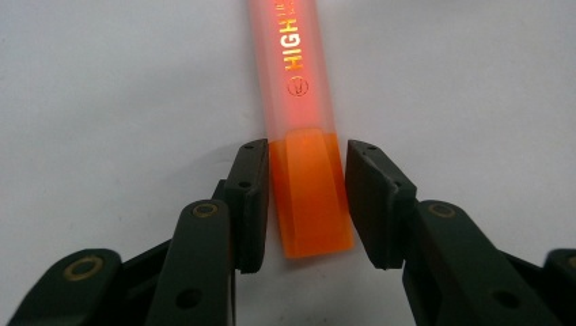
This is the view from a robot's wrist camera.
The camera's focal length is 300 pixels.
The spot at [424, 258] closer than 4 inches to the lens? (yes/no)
yes
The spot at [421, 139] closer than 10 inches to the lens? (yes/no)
yes
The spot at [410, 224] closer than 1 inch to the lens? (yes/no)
no
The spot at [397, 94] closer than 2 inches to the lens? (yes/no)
no
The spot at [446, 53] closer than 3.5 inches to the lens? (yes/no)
no
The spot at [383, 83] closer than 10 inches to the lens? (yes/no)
yes
